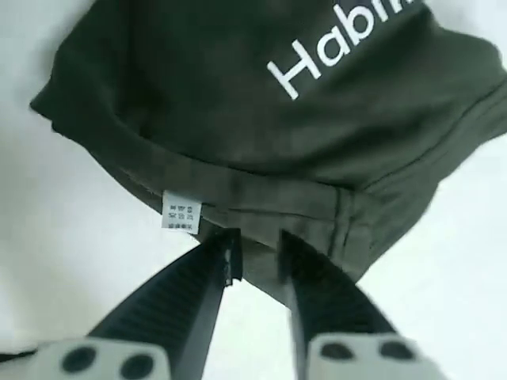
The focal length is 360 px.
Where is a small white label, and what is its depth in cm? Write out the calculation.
Pixel: (181, 212)
Edge pixels: (162, 209), (200, 217)
Size in pixels = sqrt((200 - 162)**2 + (217 - 209)**2) = 39 px
Actual size ~ 1.6 cm
Distance = focal length * actual size / size in pixels = 360 * 1.6 / 39 = 14.8 cm
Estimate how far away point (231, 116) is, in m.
0.151
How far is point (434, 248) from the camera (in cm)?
20.2
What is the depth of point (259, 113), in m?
0.152
